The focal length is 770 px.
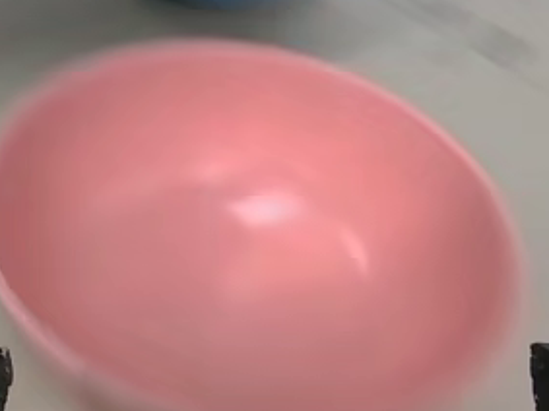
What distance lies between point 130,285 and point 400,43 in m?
0.204

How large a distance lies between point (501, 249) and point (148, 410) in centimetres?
10.2

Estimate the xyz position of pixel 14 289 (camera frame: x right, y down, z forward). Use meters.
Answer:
(-0.065, 0.021, 0.185)

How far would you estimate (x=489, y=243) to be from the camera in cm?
21.1

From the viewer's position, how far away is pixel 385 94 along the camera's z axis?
0.242 metres

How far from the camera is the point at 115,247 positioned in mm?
227

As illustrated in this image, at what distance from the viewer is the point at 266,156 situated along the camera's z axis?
25.3cm

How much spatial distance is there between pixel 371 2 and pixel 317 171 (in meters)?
0.169

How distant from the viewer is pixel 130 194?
237 millimetres

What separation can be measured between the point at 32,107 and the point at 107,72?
2.8 centimetres

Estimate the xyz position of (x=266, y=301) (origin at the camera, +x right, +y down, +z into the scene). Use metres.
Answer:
(-0.003, 0.029, 0.230)

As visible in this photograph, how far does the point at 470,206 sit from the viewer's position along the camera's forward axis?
0.729 ft

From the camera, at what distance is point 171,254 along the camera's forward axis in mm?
232

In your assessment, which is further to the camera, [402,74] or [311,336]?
[402,74]

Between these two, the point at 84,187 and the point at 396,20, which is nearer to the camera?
the point at 84,187

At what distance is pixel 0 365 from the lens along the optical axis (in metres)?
0.094

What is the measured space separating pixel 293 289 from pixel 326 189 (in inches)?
1.43

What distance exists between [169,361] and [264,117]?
0.086 meters

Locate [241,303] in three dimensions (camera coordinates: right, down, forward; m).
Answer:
(-0.010, 0.029, 0.227)

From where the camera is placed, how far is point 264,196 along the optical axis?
0.828 ft
